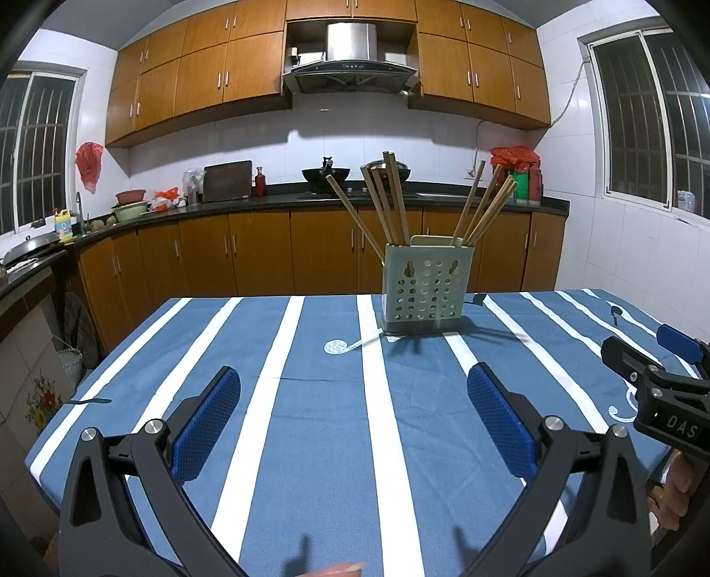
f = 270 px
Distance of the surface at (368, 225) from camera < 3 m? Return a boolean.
true
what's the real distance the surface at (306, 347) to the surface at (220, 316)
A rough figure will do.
about 0.2 m
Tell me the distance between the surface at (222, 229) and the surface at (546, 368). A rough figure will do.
about 1.6 m
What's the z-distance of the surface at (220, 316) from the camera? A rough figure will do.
about 0.5 m
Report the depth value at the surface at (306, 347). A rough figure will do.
about 0.4 m
